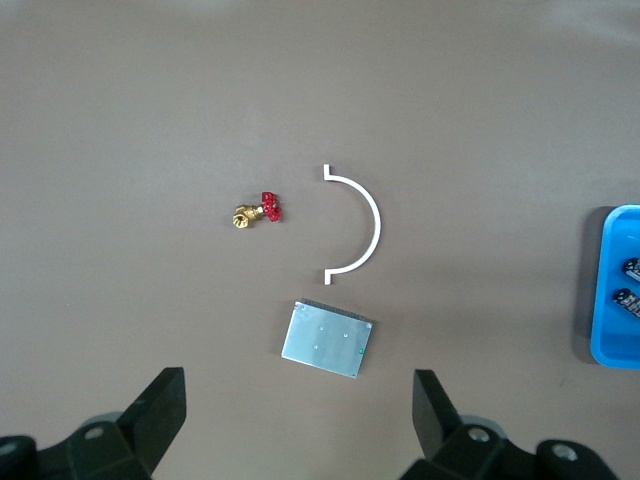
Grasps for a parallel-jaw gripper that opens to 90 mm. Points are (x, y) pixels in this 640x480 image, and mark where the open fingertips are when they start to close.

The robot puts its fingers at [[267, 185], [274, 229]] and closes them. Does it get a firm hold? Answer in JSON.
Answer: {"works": true}

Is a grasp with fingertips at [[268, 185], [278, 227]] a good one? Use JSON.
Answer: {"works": true}

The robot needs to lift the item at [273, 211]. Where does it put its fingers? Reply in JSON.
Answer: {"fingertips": [[257, 211], [289, 203]]}

